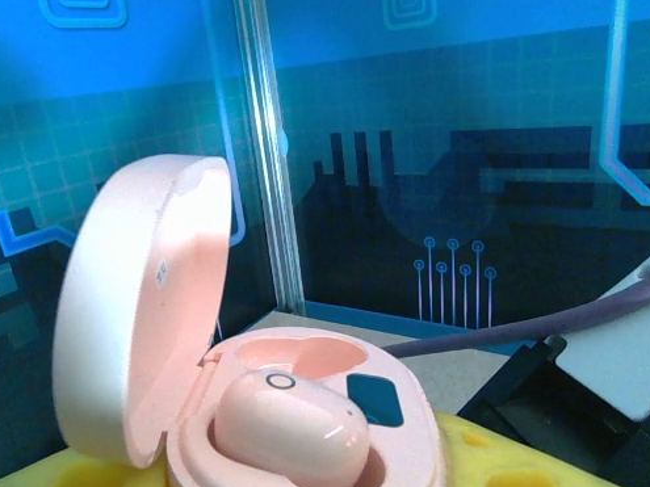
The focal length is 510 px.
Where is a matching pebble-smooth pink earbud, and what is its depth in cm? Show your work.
Location: (290, 432)
Edges: (275, 472), (314, 382)
Size in pixels = sqrt((314 - 275)^2 + (472 - 382)^2) = 98 px
True size ≈ 1.4 cm
Distance = focal length * true size / size in pixels = 510 * 1.4 / 98 = 7.3 cm
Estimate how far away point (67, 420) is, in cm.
6.4
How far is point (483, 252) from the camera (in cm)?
73.2
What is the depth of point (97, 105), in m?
0.628
